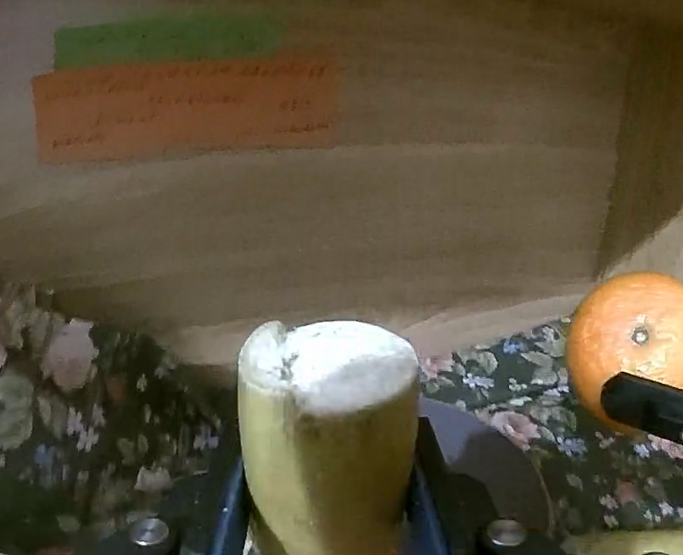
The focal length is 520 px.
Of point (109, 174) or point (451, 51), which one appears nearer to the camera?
point (109, 174)

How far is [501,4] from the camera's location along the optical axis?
36.8 cm

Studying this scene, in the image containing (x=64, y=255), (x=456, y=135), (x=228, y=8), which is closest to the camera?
(x=228, y=8)

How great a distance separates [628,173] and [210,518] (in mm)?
523

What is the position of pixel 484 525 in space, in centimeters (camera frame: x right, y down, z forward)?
(2.3, 4.0, 7.5)

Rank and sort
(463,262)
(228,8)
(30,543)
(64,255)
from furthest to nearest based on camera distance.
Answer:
1. (463,262)
2. (64,255)
3. (228,8)
4. (30,543)

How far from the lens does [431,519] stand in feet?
0.263

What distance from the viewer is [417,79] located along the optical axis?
1.225 feet

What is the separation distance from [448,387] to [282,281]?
16.8 cm

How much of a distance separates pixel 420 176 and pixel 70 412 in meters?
0.306

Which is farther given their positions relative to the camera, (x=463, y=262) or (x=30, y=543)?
(x=463, y=262)

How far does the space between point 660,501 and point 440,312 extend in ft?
0.847

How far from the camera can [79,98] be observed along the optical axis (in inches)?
11.40

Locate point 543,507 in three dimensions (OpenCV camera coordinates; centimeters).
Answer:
(13.0, 14.5, 29.1)

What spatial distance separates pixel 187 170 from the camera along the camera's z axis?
0.339 metres

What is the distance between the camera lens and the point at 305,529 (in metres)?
0.088

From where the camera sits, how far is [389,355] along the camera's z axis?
3.69 inches

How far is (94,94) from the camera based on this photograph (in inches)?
11.54

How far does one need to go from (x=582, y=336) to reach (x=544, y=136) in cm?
30.5

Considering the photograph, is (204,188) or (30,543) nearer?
(30,543)

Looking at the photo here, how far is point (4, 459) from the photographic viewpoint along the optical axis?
0.751 feet

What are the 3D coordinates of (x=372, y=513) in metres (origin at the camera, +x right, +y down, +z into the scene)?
(0.006, 0.044, 0.091)

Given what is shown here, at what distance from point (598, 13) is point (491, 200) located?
20.3 cm
